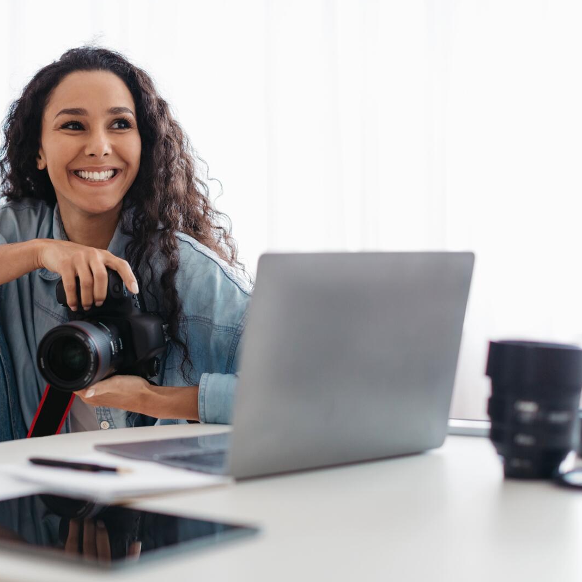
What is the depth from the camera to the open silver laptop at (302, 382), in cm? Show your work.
Opposite edges: (99, 448), (442, 444)
True size across the view ≈ 31.2 cm
Apparent size = √((442 − 99)² + (448 − 444)²) = 343 px
Focal length ≈ 880 px
Distance from the camera = focal length × true size ÷ apparent size = 880 × 31.2 ÷ 343 = 80.0 cm
